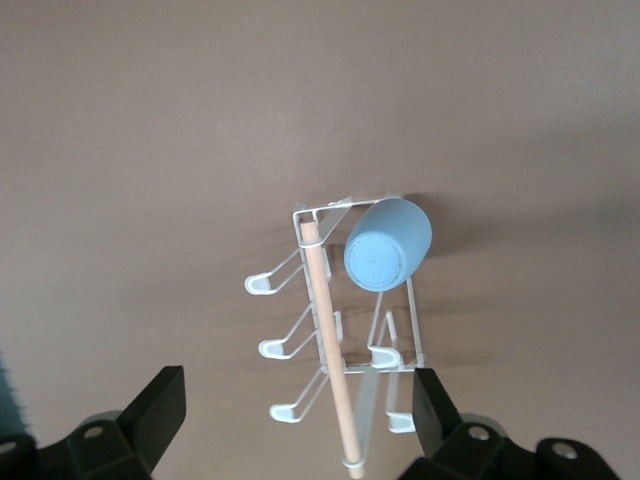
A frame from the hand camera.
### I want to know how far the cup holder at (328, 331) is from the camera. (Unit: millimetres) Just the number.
329

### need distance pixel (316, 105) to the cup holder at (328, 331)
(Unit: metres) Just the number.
0.263

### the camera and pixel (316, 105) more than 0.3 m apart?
Yes.

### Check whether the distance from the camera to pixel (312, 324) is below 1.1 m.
Yes.

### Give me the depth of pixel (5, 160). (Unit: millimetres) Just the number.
571

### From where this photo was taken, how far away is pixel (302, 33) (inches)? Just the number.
16.9

